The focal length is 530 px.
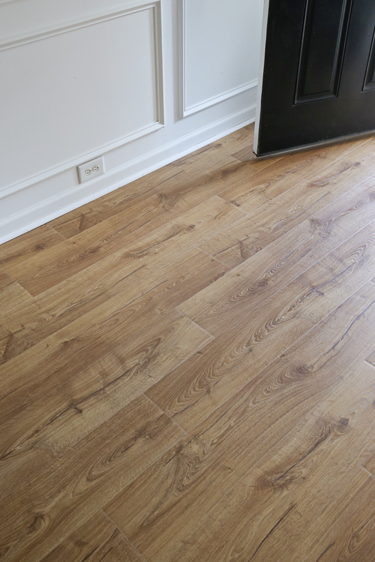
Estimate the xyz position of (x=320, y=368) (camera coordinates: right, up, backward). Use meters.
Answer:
(0.44, -0.29, -1.73)

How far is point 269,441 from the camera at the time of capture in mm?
1529

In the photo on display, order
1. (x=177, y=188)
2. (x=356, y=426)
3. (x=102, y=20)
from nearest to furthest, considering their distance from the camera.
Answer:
(x=356, y=426) < (x=102, y=20) < (x=177, y=188)

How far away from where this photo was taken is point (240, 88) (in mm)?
2936

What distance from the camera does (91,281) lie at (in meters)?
2.07

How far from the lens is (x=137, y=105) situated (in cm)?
246

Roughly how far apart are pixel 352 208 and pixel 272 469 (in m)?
1.38

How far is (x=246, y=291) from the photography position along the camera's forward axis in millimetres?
2020

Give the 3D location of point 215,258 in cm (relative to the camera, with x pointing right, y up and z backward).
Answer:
(12, 9, -216)

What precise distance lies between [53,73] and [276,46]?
3.35ft

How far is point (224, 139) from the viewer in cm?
294

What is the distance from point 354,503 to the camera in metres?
1.39

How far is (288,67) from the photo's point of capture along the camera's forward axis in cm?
250

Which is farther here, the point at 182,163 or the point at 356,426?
the point at 182,163

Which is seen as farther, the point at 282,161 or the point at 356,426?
the point at 282,161

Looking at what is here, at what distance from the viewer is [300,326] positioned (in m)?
1.88

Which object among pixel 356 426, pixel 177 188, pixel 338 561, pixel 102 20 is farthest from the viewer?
pixel 177 188

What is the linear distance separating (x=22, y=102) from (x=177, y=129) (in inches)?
35.9

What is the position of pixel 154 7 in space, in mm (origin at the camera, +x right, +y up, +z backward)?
(-144, 1177, -2277)

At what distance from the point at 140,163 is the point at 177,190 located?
243mm

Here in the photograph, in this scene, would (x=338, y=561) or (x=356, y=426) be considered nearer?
(x=338, y=561)

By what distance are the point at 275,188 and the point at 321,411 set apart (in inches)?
49.9

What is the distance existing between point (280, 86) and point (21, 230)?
4.57ft
